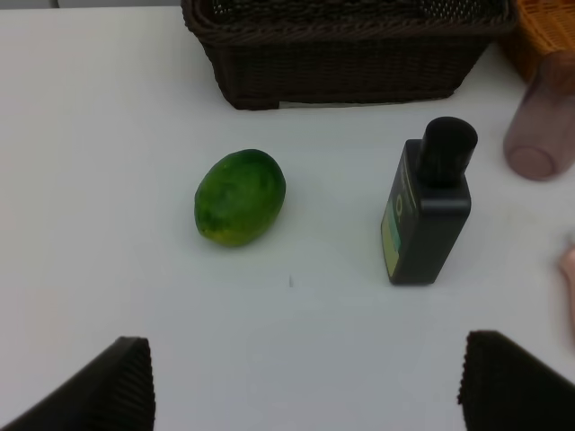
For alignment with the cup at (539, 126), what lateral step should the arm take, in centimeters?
20.5 cm right

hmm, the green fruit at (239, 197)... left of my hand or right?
left

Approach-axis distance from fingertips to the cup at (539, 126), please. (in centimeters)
34.9 cm

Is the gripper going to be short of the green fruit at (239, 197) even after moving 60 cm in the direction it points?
nope

